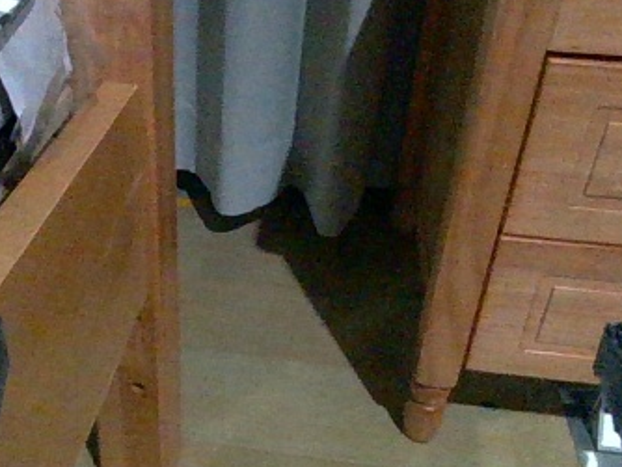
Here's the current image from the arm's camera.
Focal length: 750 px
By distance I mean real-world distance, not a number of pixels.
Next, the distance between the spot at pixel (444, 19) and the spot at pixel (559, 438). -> 0.418m
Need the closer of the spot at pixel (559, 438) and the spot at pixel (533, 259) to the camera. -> The spot at pixel (533, 259)
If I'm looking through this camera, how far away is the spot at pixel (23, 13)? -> 0.325m
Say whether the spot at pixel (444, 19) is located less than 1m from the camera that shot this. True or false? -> True
